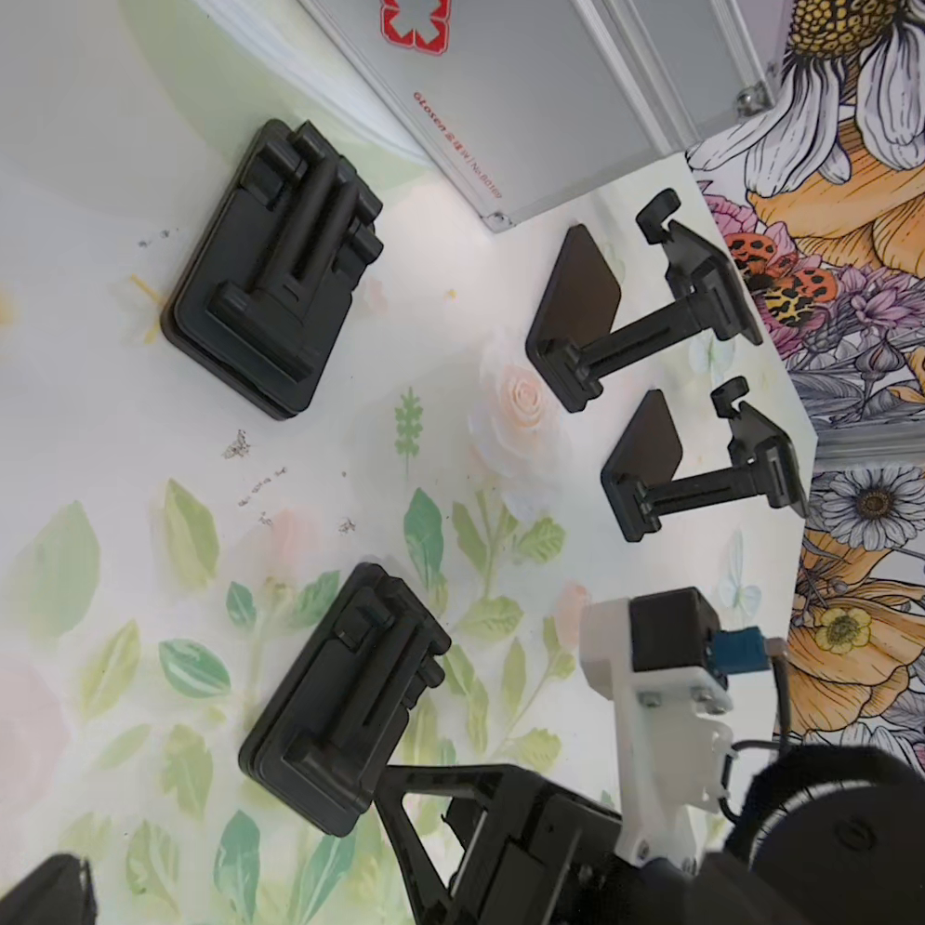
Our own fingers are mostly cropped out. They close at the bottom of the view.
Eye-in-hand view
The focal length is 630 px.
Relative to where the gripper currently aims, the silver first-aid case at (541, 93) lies 72 mm right and 132 mm up.
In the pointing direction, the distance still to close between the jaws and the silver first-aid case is 303 mm.
